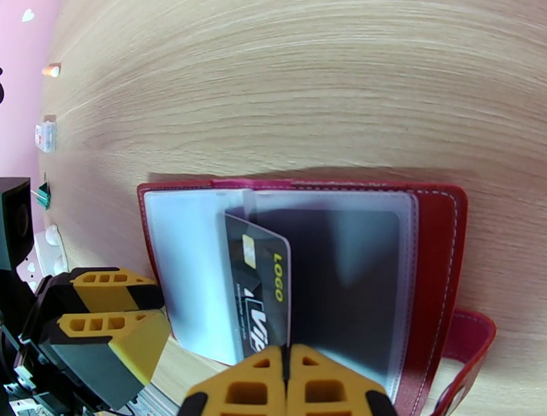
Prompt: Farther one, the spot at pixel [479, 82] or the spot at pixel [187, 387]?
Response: the spot at pixel [187, 387]

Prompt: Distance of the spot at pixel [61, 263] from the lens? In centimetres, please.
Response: ~33.1 centimetres

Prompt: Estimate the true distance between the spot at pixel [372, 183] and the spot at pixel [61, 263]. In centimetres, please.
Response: ~45.0 centimetres

